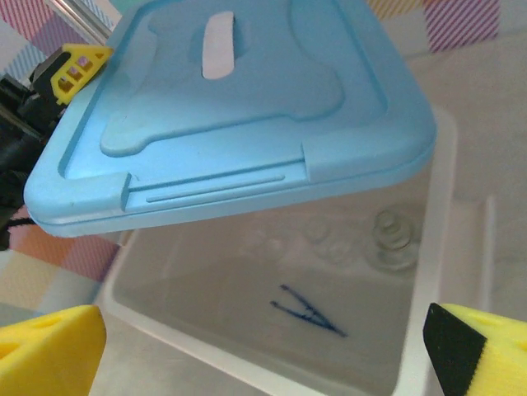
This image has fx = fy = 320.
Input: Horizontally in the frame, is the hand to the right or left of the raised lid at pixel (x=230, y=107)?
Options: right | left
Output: right
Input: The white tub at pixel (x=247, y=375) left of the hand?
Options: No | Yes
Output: Yes
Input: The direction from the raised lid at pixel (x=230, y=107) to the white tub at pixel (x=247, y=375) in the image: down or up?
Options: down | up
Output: down
